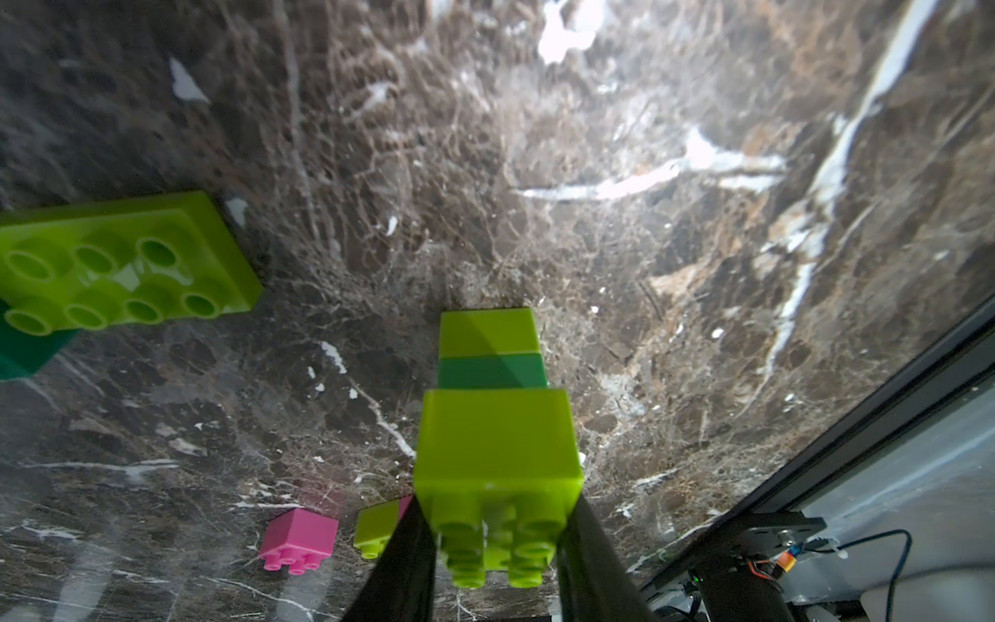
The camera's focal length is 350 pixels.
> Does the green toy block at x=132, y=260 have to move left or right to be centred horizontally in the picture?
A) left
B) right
B)
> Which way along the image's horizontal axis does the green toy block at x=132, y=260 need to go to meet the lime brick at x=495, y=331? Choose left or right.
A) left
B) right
B)
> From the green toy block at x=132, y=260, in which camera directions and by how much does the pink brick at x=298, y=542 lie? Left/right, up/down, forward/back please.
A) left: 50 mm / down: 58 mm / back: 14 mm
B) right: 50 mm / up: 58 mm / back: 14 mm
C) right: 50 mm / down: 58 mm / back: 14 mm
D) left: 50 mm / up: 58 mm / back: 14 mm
C)
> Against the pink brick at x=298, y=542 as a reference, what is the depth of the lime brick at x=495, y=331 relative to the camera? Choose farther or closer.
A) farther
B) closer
A)
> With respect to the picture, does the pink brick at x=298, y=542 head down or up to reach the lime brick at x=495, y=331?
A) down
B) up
B)
